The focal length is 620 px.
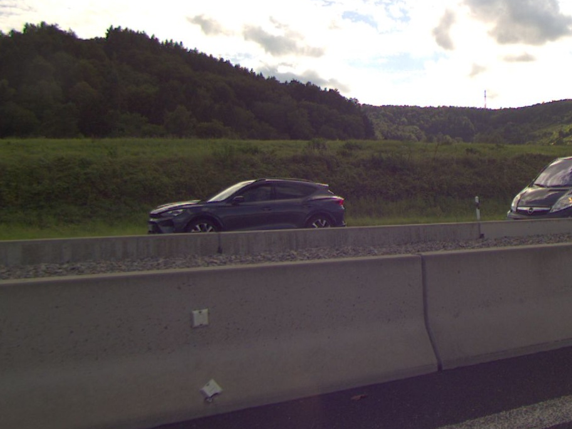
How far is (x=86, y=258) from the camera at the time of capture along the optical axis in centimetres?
616

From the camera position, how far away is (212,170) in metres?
25.5

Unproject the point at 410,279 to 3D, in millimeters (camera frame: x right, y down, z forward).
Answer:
(945, 476, 4611)

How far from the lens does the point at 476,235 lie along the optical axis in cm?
772

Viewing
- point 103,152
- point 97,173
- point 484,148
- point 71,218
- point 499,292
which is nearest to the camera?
point 499,292

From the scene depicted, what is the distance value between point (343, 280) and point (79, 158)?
835 inches

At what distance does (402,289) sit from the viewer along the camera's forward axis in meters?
4.55

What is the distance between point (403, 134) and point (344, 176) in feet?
40.9

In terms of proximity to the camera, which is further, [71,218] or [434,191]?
[434,191]

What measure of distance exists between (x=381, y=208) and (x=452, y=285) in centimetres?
1046

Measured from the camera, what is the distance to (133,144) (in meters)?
27.7

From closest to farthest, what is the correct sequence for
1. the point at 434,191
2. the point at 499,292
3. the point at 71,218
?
1. the point at 499,292
2. the point at 71,218
3. the point at 434,191

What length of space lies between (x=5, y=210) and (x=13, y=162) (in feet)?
7.56

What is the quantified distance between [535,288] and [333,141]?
97.3ft

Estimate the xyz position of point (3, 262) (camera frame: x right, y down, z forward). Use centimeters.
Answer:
(-243, 39, 590)

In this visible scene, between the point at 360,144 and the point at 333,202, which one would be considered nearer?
the point at 333,202

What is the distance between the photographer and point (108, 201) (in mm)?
22701

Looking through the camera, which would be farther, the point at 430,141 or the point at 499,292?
the point at 430,141

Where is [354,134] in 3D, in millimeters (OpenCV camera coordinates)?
(4137, -4539, 36199)

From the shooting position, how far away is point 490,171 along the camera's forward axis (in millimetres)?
29998

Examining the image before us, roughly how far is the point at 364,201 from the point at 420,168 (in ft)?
48.9

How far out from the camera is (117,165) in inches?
939

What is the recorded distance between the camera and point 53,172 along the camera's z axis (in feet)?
74.9
